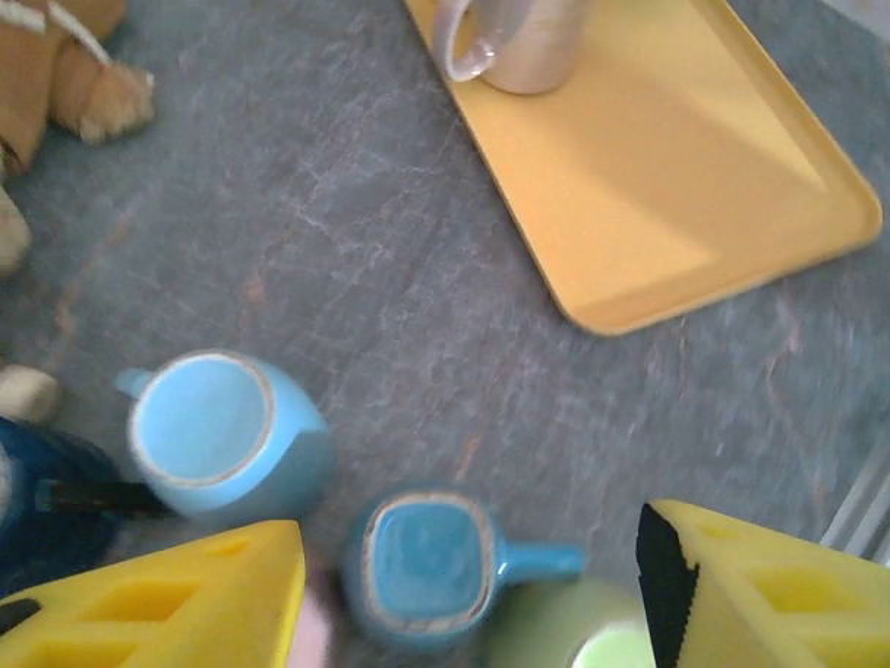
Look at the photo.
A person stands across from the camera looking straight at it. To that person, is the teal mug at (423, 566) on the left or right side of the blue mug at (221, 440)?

left

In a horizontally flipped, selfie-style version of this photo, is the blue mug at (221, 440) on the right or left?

right

